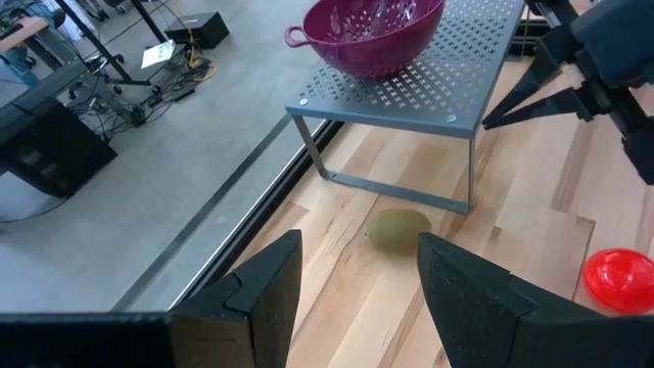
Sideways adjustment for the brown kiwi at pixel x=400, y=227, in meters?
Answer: 0.064 to the right
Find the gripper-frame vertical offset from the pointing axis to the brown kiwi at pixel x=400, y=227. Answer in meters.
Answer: 0.107 down
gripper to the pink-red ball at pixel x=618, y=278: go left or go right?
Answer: right
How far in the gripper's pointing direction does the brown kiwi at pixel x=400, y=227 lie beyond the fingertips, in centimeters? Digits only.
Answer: 22.4
